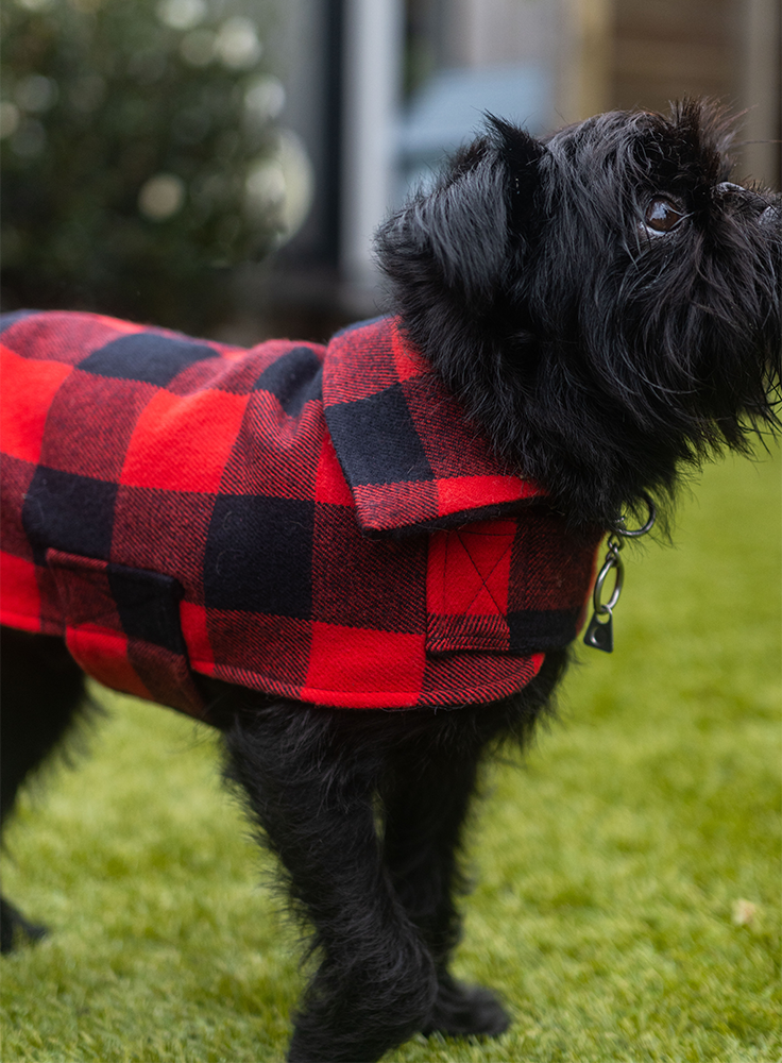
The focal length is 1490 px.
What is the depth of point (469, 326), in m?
0.538
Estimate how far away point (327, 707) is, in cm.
55.3
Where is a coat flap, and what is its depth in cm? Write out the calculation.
Location: (408, 437)
Endpoints: (334, 339), (472, 520)
Span in the image = √((472 − 334)² + (520 − 339)²) = 228 px
Real span ≈ 8.2 cm
Depth = focal length × real span / span in the image = 1490 × 8.2 / 228 = 53.6 cm
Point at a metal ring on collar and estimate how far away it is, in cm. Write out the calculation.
Location: (601, 580)
Endpoints: (600, 616), (616, 553)
Span in the image = √((616 − 600)² + (616 − 553)²) = 65 px
Real span ≈ 2.6 cm
Depth = focal length × real span / span in the image = 1490 × 2.6 / 65 = 59.6 cm
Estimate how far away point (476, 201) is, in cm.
52.8
